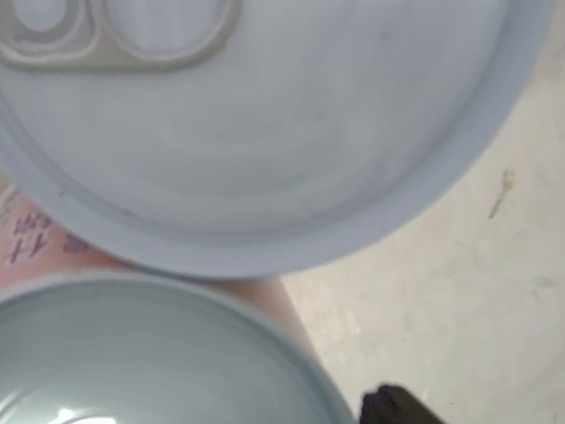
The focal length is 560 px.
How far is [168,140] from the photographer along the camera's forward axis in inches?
2.81

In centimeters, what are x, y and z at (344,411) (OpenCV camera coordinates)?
(0.7, 2.5, 9.0)

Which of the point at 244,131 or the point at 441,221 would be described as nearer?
the point at 244,131

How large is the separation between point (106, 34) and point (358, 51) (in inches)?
1.25

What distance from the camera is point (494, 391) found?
0.178 metres

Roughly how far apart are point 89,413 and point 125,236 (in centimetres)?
2.6

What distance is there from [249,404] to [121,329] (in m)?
0.021

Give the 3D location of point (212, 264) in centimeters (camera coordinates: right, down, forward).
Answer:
(-1.0, 0.6, 7.7)

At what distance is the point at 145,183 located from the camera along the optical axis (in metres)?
0.073

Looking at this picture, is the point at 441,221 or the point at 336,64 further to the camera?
the point at 441,221

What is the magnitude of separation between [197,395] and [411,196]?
39 mm

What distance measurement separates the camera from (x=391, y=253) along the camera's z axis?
0.514 feet

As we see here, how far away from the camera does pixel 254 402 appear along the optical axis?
0.284 ft

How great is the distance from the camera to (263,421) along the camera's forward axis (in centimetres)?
8.8

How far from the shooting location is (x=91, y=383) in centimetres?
7.9

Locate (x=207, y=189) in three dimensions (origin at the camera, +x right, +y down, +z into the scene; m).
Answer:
(-0.010, -0.003, 0.075)

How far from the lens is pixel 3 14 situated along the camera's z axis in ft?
0.196

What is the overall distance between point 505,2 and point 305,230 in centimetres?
3.6

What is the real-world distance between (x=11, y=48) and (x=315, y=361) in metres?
0.057

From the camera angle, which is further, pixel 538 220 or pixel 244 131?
pixel 538 220

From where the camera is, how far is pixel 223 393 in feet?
0.278
